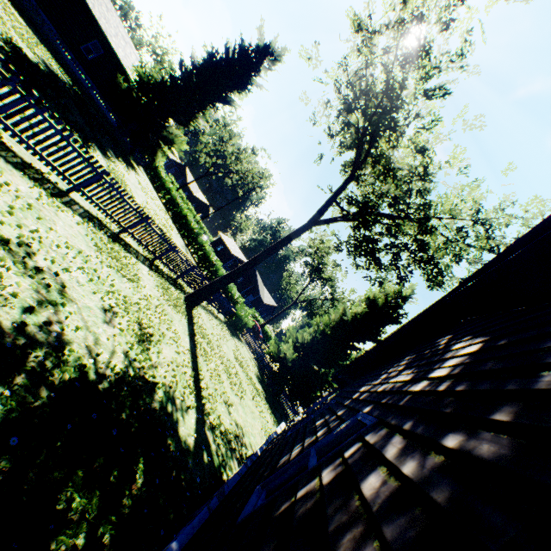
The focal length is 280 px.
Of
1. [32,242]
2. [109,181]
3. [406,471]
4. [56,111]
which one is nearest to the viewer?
[406,471]

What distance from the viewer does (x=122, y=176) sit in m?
18.7

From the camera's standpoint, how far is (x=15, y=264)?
474cm

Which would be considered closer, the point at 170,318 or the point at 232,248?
the point at 170,318

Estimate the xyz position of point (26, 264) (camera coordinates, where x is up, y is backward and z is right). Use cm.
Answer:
(19, -497, -450)

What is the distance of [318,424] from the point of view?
17.1 feet

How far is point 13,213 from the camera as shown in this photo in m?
5.43

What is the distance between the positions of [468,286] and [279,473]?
3485 mm

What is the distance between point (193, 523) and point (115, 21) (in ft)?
128

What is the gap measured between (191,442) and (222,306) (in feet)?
50.8

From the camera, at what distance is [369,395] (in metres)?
4.45

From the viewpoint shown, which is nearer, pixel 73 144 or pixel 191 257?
pixel 73 144

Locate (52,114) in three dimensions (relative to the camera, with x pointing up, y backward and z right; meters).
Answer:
(4.11, -7.05, -5.70)

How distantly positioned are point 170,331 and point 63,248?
4.46 meters

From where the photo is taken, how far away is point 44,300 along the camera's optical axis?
493 centimetres

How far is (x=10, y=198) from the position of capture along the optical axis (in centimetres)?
576

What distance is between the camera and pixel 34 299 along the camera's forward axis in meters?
4.71

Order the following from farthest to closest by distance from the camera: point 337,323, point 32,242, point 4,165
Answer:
1. point 337,323
2. point 4,165
3. point 32,242

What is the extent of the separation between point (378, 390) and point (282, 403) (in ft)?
74.7

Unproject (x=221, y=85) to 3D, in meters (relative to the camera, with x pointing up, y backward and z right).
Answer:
(19.71, -28.61, -5.59)

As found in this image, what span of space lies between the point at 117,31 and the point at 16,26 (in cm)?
1459

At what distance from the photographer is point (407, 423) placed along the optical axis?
2.04 meters

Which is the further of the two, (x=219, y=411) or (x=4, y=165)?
(x=219, y=411)
